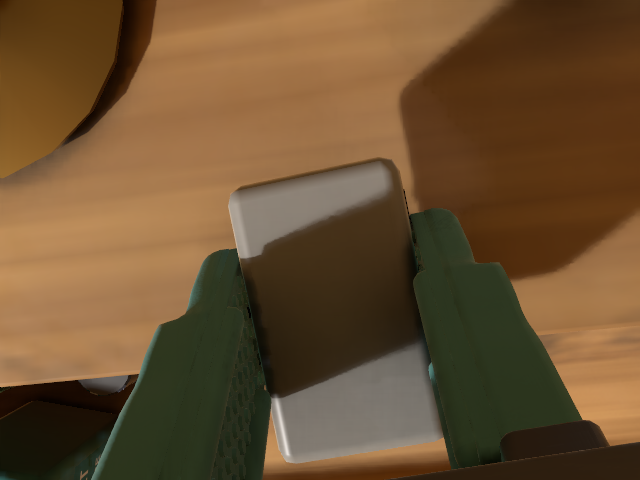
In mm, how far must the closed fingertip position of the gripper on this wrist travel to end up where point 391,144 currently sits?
59

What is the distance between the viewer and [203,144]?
199mm

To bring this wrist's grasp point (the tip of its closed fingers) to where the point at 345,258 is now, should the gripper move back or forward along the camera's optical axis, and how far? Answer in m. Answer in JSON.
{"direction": "back", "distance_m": 0.018}

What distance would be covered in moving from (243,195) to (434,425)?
0.067m

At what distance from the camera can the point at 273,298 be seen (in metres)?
0.137

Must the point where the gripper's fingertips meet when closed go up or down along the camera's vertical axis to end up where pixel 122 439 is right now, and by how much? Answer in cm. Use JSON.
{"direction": "down", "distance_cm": 2.1}

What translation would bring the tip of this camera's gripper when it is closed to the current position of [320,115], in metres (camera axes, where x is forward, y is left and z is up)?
(0.042, 0.004, 0.049)

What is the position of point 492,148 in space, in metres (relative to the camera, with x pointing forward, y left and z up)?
(0.190, -0.054, 0.029)

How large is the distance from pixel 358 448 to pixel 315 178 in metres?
0.061

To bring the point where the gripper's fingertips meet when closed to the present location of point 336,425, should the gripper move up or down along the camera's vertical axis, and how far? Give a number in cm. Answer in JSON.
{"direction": "down", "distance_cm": 3.2}

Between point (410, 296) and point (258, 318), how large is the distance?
0.035 meters

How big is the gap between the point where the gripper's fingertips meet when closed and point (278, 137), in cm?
6.3

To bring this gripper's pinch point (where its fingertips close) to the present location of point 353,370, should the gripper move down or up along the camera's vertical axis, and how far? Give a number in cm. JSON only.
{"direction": "down", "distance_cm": 2.0}

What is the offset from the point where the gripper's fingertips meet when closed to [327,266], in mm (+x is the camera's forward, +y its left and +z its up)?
(-18, 3, 4)

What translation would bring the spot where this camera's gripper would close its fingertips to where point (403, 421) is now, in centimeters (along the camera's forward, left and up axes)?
(-1.7, -1.4, -3.1)

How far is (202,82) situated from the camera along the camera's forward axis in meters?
0.198

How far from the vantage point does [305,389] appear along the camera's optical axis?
137 millimetres

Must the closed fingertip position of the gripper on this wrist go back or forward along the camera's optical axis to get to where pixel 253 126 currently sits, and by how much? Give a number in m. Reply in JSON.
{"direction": "forward", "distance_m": 0.044}

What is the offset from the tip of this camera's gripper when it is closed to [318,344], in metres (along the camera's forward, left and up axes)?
(-0.017, 0.005, -0.014)

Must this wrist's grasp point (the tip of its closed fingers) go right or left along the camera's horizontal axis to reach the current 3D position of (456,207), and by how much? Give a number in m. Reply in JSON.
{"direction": "right", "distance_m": 0.039}
